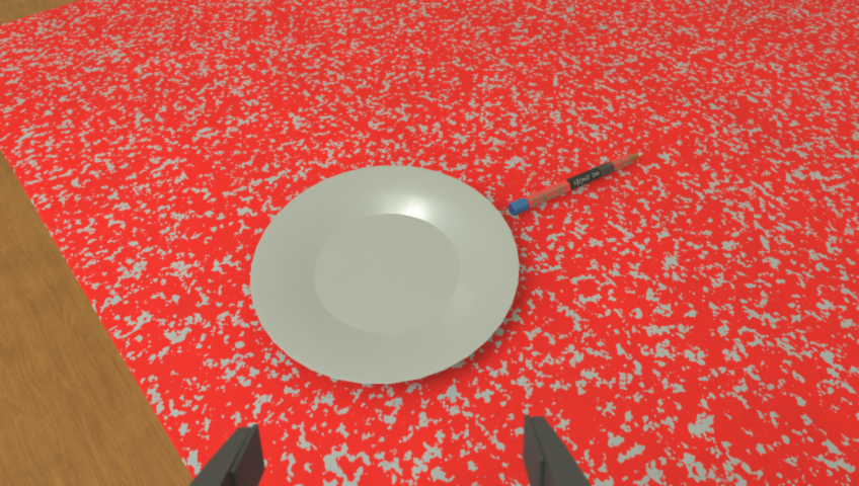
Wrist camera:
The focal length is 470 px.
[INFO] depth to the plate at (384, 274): 12.6 inches
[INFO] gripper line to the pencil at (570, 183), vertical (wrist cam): up 1.0 inches
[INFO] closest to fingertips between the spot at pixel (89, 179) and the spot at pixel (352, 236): the spot at pixel (352, 236)
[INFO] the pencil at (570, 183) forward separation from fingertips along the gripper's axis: 10.0 inches
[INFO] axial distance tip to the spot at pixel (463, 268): 7.7 inches
